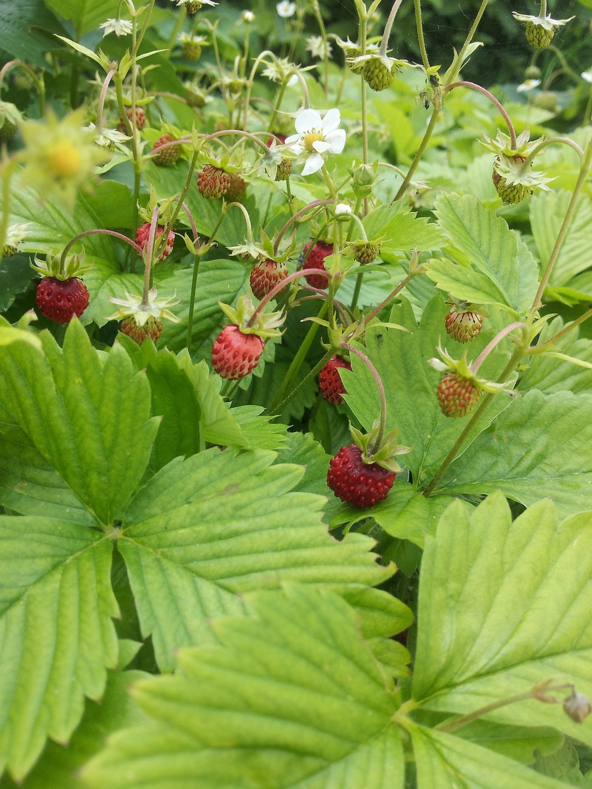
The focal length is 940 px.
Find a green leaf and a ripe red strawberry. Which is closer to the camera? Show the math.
Green leaf: pixel (227, 543), depth ≈ 15.7 cm
Ripe red strawberry: pixel (358, 478), depth ≈ 17.7 cm
Depths: 15.7 < 17.7
Closer to the camera: green leaf
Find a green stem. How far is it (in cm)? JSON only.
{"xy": [471, 423], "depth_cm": 18.0}
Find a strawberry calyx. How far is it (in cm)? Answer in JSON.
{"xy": [253, 318], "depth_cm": 17.7}
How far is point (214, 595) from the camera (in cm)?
15.2
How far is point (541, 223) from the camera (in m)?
0.27
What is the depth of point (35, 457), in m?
0.17
